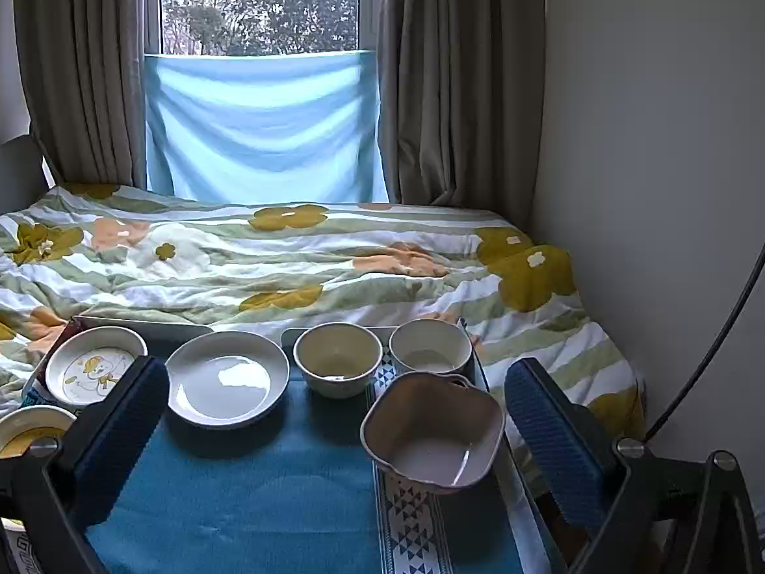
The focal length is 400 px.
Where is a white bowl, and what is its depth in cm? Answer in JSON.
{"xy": [431, 346], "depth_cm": 55.6}
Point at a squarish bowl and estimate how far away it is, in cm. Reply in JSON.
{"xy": [431, 431], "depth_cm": 44.8}
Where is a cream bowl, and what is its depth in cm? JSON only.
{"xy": [337, 356], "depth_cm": 55.2}
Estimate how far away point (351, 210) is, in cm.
143.5
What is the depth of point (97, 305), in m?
0.959
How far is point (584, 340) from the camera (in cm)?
80.3
